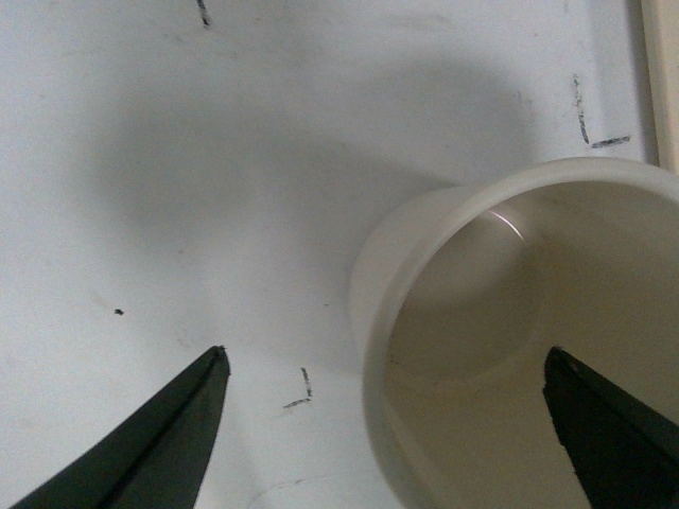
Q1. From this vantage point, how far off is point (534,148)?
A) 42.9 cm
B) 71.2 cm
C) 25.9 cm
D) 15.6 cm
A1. D

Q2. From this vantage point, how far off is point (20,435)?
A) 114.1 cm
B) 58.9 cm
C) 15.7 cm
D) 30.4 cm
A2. C

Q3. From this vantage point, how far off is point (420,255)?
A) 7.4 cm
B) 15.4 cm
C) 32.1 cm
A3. A

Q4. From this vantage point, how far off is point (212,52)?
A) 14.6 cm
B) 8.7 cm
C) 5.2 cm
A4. A

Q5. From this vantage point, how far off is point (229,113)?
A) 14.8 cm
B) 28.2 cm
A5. A

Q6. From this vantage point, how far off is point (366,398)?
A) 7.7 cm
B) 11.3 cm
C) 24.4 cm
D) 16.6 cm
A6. A

